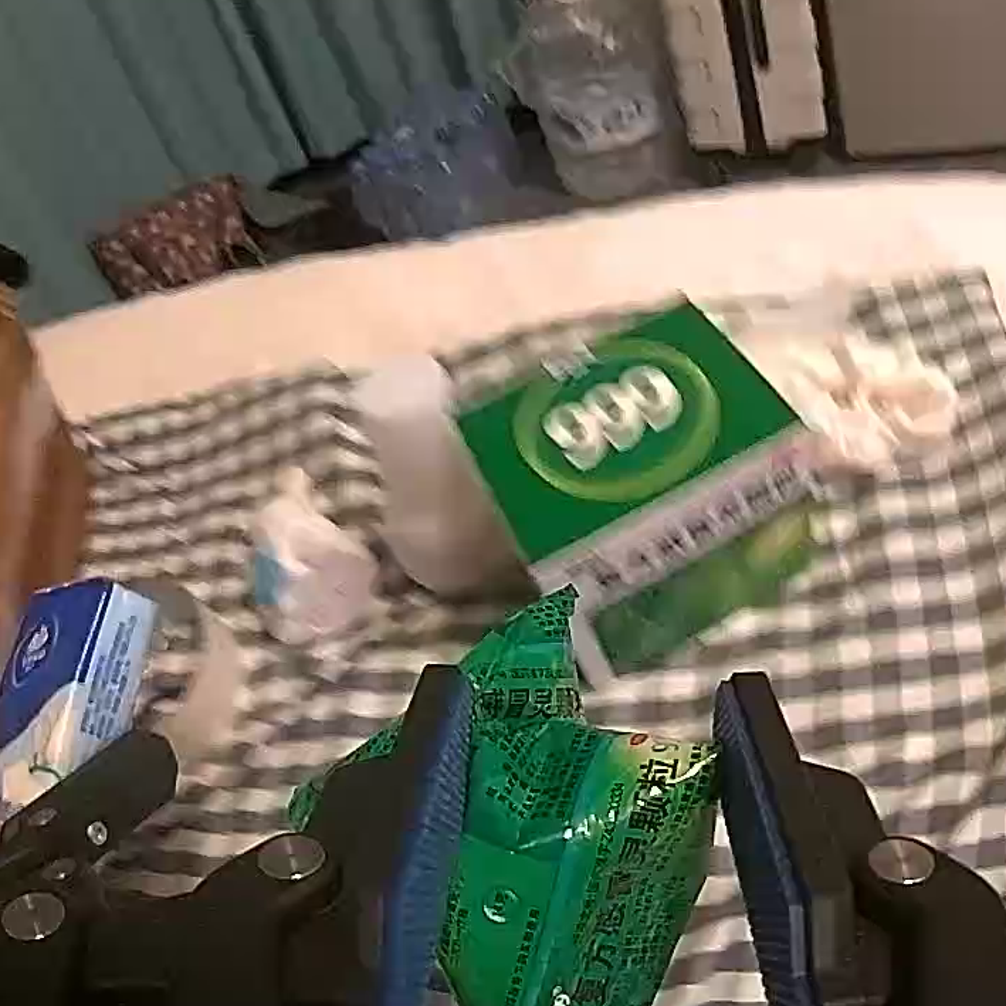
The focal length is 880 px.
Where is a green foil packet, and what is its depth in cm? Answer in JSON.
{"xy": [576, 881], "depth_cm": 10.8}
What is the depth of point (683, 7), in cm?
138.3
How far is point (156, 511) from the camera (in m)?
0.408
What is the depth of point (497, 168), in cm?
173.2
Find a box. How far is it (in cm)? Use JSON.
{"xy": [647, 471], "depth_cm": 24.5}
